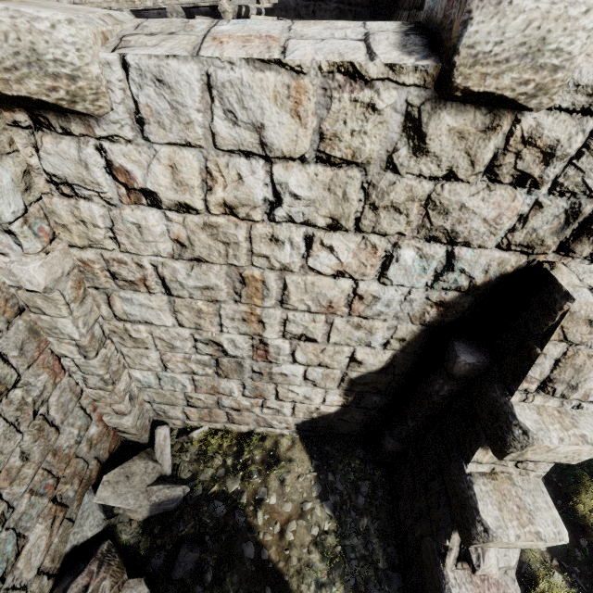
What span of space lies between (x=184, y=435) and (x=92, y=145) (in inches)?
175

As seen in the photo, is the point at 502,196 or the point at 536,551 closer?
the point at 502,196

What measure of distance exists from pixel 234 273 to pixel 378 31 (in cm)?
195

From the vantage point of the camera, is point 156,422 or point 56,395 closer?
point 56,395

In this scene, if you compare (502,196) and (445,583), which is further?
(445,583)

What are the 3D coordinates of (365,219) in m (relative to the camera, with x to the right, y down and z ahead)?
(0.52, -0.58, 2.22)

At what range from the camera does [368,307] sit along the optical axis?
286cm

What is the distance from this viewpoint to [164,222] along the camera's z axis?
234cm

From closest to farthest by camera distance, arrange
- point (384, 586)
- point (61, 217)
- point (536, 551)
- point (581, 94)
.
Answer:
point (581, 94) → point (61, 217) → point (384, 586) → point (536, 551)

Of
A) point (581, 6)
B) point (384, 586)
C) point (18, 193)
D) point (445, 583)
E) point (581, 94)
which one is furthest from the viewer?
point (384, 586)

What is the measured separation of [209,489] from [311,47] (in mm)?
5419

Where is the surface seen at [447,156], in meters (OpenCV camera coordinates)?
(0.96, -0.89, 1.89)

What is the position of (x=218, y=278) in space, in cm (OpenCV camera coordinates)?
(-72, -17, 271)

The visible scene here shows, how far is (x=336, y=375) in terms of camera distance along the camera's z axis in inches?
146

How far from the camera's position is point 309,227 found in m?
2.30

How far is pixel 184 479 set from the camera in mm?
4625

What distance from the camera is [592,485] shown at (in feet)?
15.2

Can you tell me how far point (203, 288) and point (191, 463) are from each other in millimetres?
3478

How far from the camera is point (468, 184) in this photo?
6.58 feet

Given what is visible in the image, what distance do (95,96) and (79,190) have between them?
0.75 meters

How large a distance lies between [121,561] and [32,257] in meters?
3.85

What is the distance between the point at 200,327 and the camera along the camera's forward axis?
321cm

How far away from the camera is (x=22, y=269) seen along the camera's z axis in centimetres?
222
